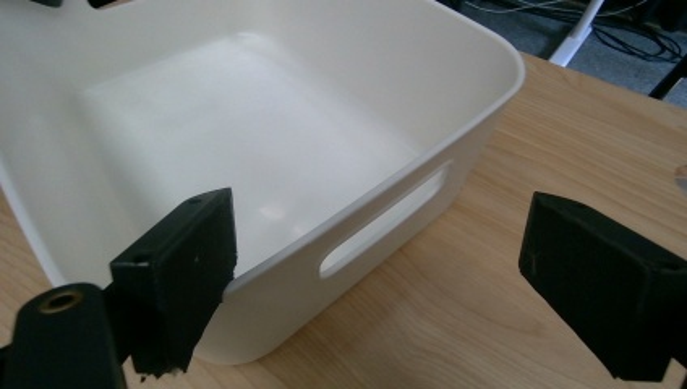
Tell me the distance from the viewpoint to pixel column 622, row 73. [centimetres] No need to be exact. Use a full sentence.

Pixel column 622, row 73 has a depth from the camera of 134 cm.

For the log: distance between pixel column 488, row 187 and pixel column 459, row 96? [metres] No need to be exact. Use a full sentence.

Pixel column 488, row 187 and pixel column 459, row 96 are 0.07 m apart.

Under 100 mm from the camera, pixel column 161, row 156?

No

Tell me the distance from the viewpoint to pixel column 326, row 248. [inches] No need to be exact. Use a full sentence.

The range from the camera to pixel column 326, row 248 is 4 in.

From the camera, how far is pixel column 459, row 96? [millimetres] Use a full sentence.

In this image, the depth of pixel column 459, row 96 is roughly 204 mm.

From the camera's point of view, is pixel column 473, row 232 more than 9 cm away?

Yes

